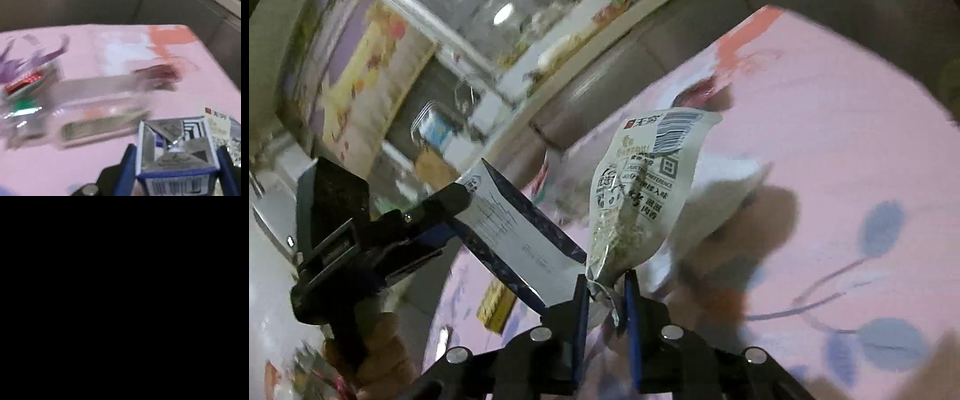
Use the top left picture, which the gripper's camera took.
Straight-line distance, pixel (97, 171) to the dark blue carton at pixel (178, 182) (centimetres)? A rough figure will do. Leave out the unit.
15
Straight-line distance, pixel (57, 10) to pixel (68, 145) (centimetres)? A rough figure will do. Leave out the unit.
54
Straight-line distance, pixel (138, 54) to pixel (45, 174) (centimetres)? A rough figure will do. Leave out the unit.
28
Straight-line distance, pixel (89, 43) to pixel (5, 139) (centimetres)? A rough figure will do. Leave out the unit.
23
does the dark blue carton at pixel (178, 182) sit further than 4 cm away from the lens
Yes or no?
Yes.
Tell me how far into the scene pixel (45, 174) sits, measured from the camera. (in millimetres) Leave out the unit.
215
